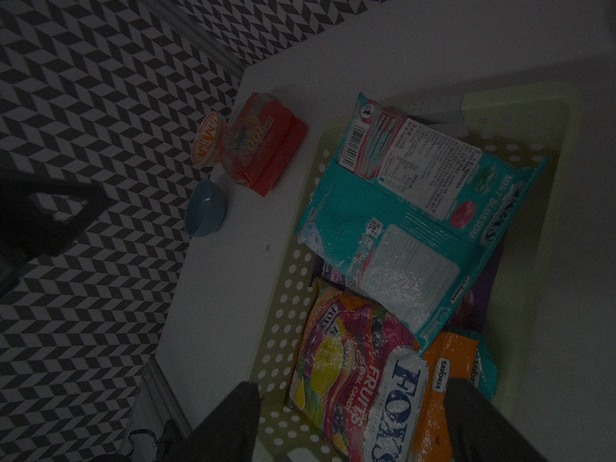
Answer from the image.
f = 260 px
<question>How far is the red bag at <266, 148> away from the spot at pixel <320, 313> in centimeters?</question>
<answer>27.1</answer>
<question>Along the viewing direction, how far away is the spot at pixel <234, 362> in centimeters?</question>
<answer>41.0</answer>
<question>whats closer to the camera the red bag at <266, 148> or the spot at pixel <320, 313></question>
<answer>spot at pixel <320, 313></answer>
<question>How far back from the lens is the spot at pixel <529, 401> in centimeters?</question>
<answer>16.4</answer>
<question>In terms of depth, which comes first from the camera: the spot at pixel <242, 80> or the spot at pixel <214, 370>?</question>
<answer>spot at pixel <214, 370></answer>
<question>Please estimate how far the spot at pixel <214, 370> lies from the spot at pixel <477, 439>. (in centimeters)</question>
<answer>46.1</answer>
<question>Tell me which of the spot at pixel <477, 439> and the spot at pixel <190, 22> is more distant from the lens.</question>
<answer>spot at pixel <190, 22></answer>
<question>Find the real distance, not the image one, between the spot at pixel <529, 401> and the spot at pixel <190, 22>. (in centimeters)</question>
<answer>81.1</answer>
